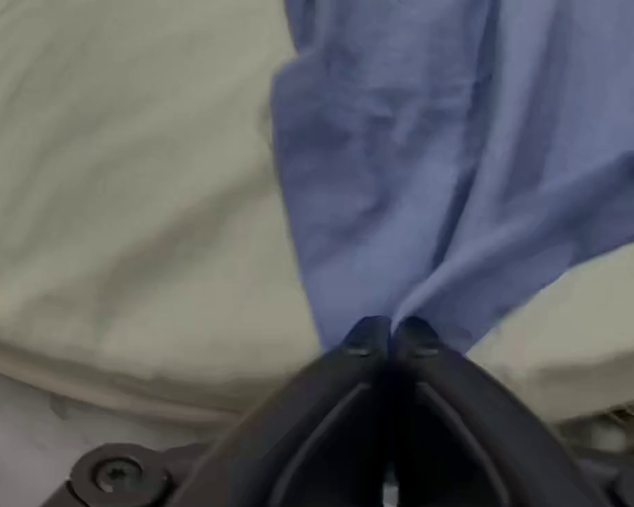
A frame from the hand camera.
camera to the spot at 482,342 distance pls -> 14.2 centimetres
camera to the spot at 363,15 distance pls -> 20.5 centimetres
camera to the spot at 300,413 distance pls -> 7.6 centimetres
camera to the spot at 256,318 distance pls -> 14.8 centimetres
